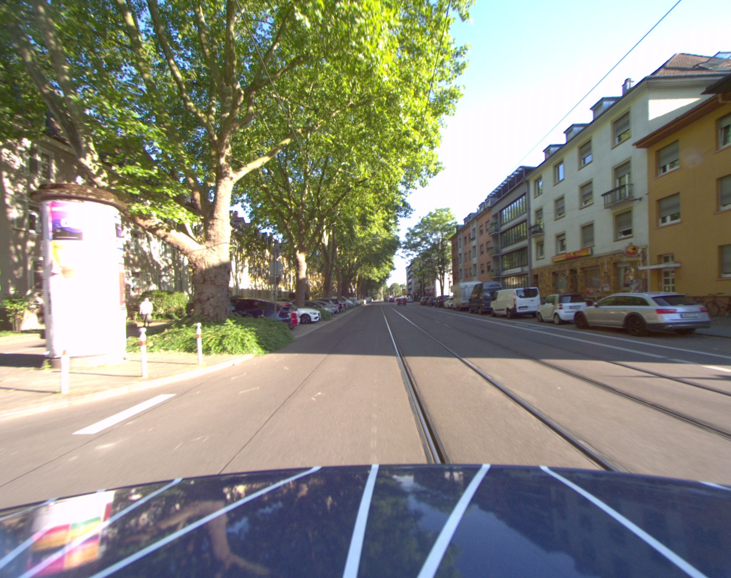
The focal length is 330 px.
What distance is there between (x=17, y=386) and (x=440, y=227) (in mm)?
59605

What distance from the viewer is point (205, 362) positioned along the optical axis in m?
8.58

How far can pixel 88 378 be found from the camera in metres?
7.13

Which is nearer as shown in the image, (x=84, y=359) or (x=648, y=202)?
(x=84, y=359)

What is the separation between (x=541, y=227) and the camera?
3058cm

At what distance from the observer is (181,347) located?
9581 millimetres

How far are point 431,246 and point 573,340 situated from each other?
54160 mm

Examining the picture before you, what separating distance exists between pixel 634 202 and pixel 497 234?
78.7 feet

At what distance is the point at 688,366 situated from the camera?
263 inches

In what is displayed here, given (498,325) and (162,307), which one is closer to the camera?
(498,325)

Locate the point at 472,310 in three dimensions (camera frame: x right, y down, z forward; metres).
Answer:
(9.99, 1.99, 30.03)

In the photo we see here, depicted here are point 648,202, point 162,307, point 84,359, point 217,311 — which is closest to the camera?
point 84,359

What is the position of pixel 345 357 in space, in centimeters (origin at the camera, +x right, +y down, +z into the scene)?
(-54, 192, 911)

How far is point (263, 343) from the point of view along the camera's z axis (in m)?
10.1

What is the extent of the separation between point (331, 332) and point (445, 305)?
28.8 m

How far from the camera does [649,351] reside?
8473 millimetres

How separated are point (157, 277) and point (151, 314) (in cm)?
821

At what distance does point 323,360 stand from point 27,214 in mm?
18426

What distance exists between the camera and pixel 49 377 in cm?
724

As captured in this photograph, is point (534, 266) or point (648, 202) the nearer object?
point (648, 202)

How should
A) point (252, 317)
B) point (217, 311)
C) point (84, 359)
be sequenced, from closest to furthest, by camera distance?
1. point (84, 359)
2. point (217, 311)
3. point (252, 317)

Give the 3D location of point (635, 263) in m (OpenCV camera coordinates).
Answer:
(16.56, -1.57, 19.63)

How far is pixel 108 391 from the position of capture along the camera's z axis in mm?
6038
